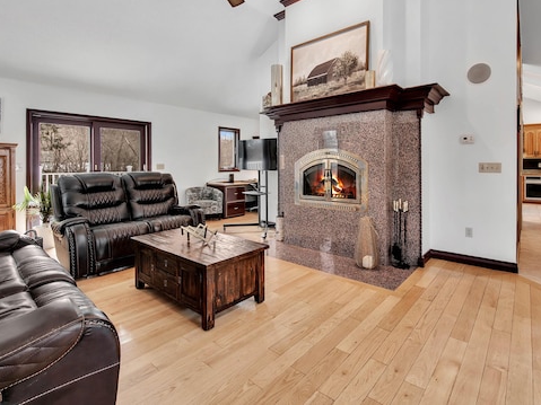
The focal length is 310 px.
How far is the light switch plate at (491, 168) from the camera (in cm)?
347.7
